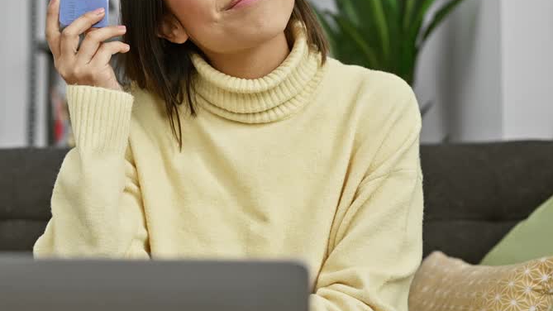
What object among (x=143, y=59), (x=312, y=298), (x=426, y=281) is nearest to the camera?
(x=312, y=298)

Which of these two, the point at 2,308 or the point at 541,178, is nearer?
the point at 2,308

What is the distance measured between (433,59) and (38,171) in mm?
1727

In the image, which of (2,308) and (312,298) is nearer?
(2,308)

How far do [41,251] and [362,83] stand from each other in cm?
54

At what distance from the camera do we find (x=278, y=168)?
1.33m

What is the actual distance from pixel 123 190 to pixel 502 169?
93cm

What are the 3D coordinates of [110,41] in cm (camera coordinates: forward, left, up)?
(127, 24, 17)

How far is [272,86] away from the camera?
1.33m

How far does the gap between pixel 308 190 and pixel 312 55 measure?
0.73 ft

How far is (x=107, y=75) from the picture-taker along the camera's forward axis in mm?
1239

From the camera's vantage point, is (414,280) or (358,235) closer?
(358,235)

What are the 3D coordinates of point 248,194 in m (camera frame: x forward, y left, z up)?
(1.33, 0.04, -0.06)

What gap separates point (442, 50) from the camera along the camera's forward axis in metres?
3.14

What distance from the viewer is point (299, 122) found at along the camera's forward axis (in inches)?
53.3

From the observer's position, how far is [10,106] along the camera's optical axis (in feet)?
12.2

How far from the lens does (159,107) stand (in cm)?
141

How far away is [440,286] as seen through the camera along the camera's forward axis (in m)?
1.61

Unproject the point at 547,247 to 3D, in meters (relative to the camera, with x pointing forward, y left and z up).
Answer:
(1.65, -0.48, -0.17)

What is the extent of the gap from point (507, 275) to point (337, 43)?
139 cm

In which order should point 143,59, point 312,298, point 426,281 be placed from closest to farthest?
point 312,298 → point 143,59 → point 426,281

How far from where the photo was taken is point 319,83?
54.2 inches

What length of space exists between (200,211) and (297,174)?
15 cm
